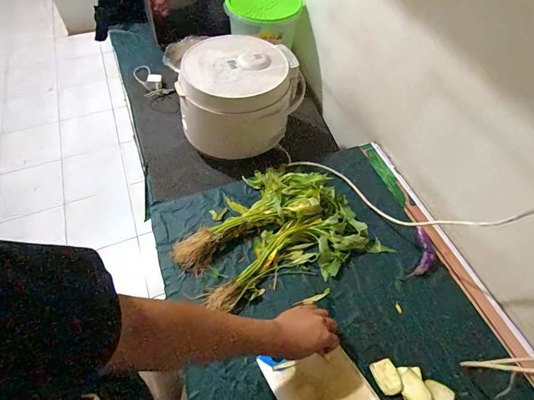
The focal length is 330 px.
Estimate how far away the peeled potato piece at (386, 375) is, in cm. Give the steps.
Edge pixels: (379, 360), (396, 396)
Actual size ≈ 7.2 cm
Apparent size = √((396 − 379)² + (396 − 360)²) = 40 px
Depth = focal length × actual size / apparent size = 330 × 7.2 / 40 = 59.4 cm
